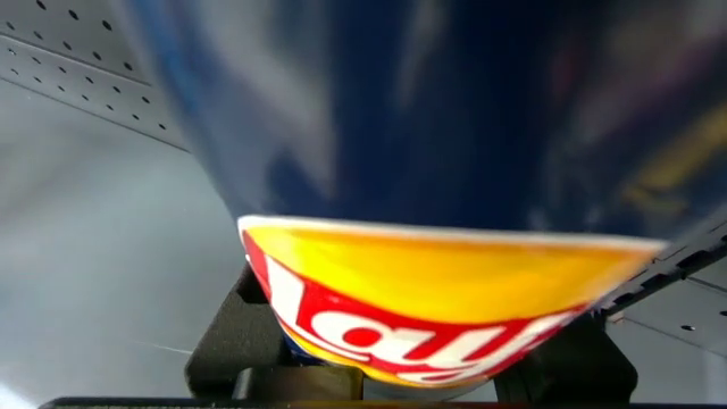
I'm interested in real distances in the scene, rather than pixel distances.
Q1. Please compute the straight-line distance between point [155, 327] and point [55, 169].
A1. Approx. 15.4 centimeters.

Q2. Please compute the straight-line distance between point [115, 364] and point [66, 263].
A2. Approx. 7.6 centimeters.

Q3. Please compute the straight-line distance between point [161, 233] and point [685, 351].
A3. Approx. 31.1 centimeters.

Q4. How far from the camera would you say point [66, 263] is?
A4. Approx. 22.3 centimeters.

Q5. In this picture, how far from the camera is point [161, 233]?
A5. Approx. 23.4 centimeters.

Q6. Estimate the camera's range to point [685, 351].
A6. Approx. 19.9 centimeters.

